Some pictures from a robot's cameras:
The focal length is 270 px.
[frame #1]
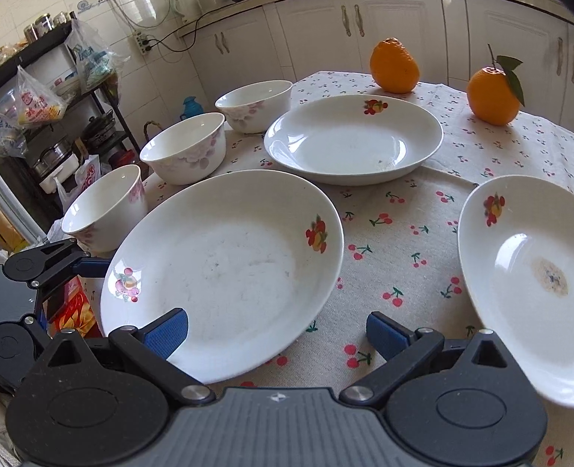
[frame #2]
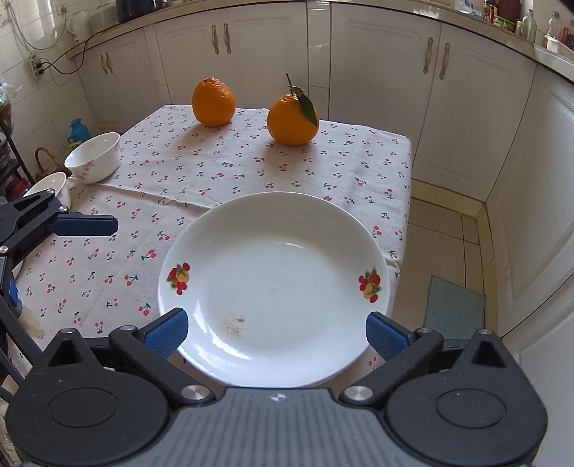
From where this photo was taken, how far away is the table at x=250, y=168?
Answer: 38.3cm.
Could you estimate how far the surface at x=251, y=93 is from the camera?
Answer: 109.6cm.
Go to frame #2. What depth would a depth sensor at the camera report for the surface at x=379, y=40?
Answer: 74.6cm.
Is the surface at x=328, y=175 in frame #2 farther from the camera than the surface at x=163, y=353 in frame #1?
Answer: Yes.
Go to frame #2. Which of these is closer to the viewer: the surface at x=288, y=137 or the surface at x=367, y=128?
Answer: The surface at x=288, y=137.
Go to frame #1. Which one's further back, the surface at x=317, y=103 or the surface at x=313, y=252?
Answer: The surface at x=317, y=103.
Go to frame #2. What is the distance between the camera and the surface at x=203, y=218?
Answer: 25.0cm.
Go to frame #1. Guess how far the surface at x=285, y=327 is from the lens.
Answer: 14.6cm.
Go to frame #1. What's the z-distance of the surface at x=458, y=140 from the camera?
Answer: 26.5cm.
